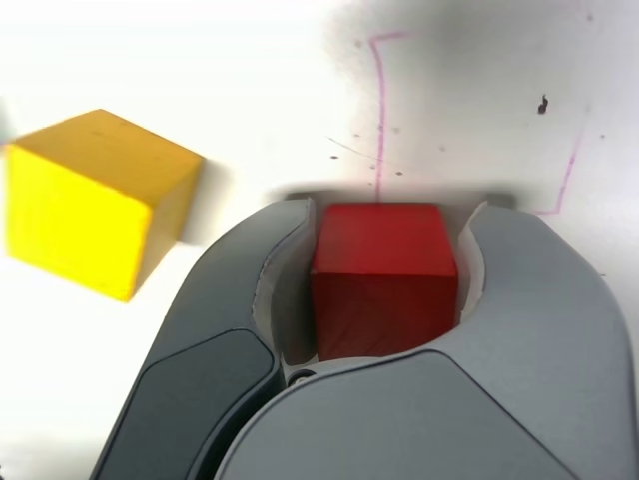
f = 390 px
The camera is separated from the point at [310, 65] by 4.7 in.
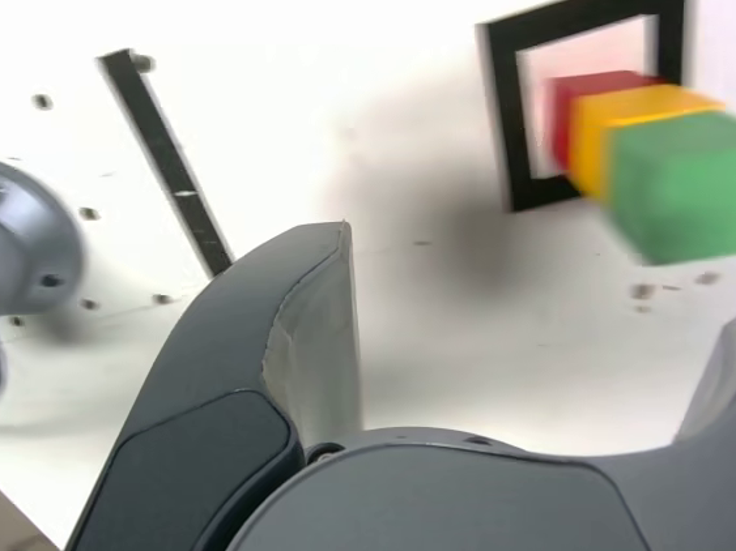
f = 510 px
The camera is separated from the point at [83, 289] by 13.0 in.
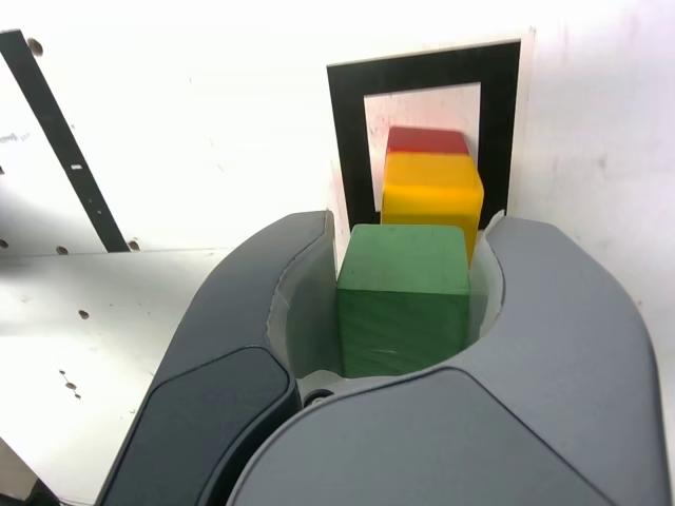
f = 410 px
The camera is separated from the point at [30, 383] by 16.9 in.
